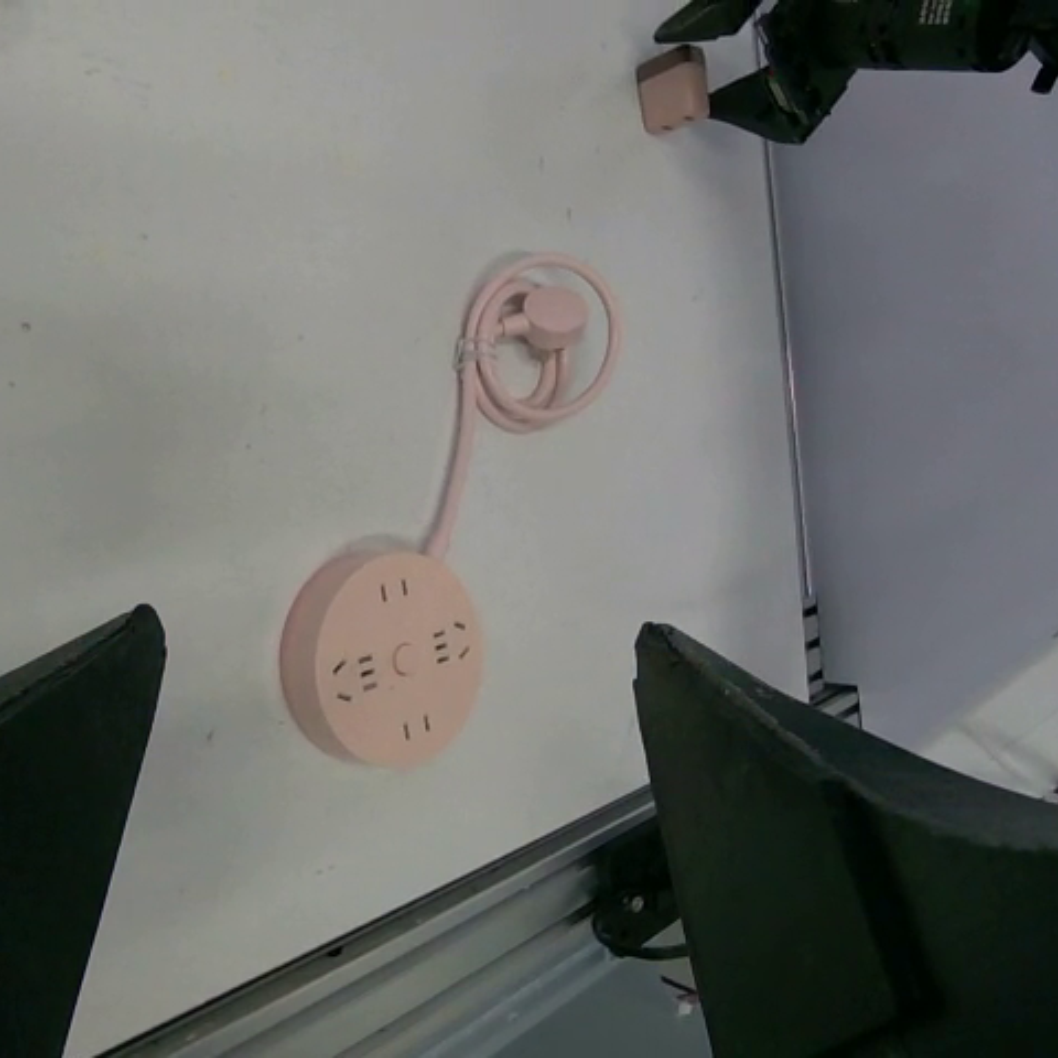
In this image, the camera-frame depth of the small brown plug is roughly 0.58 meters.
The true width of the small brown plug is 0.04 meters.
